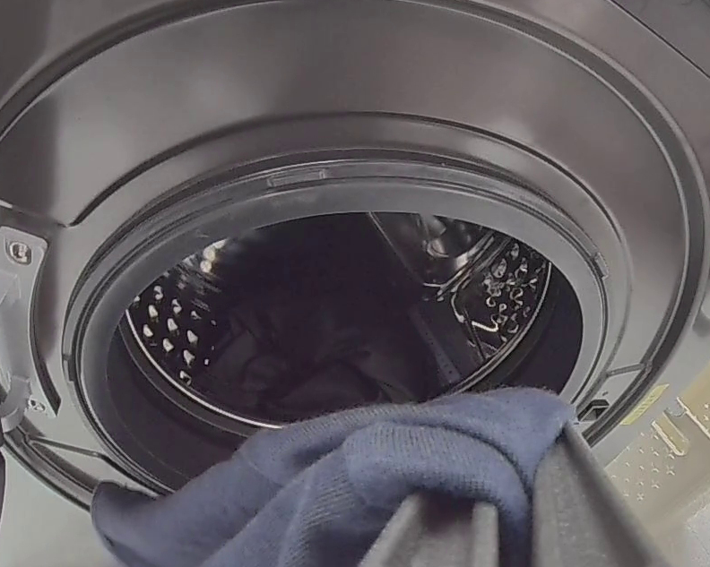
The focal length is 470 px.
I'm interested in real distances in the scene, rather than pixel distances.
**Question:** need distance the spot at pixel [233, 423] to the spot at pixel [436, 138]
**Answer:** Approximately 12.2 inches.

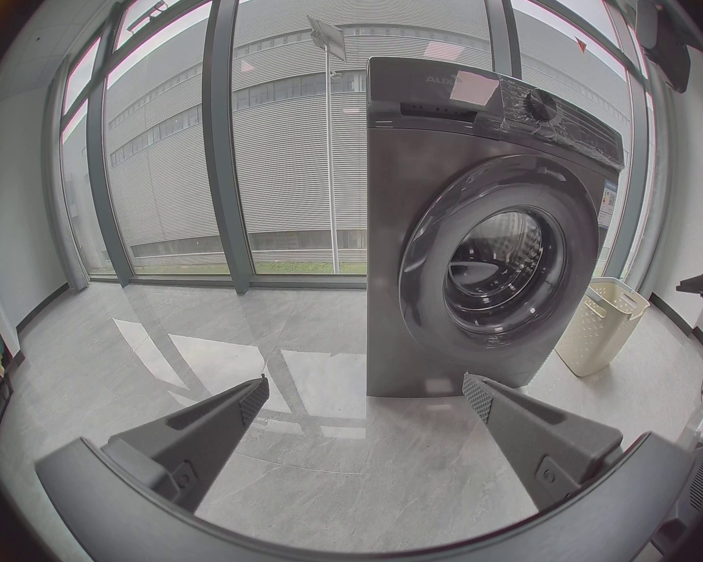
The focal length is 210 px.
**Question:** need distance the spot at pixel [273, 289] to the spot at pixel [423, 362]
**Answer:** Approximately 40.8 inches.

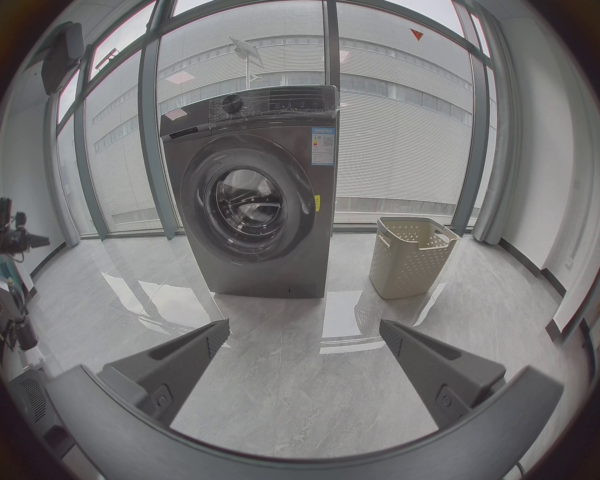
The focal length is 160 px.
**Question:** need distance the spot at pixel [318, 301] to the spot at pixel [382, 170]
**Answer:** Approximately 43.0 inches.

